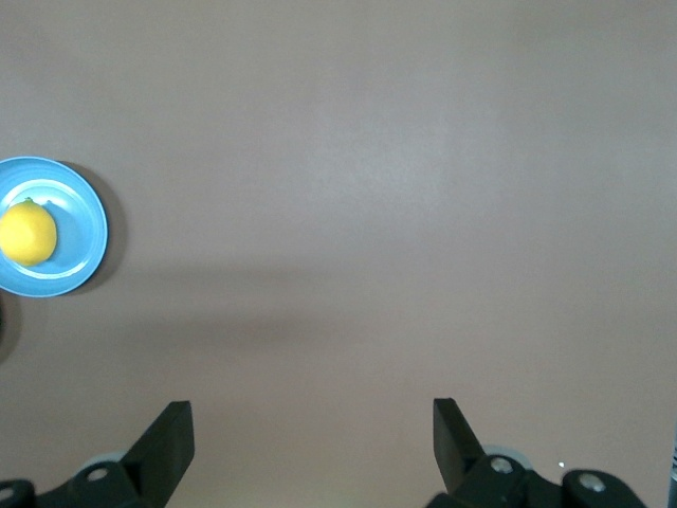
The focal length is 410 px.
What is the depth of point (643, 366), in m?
0.66
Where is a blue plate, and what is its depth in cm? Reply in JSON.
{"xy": [84, 249], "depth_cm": 59.9}
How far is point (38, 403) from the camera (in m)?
0.63
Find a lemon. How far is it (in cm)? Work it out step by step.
Pixel: (26, 234)
Endpoints: (29, 200), (29, 266)
Span in pixels = 266 - 200 = 66 px
Physical span ~ 9.1 cm
Distance from the camera = focal length * physical span / span in pixels = 410 * 9.1 / 66 = 56.5 cm
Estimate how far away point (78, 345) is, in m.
0.62
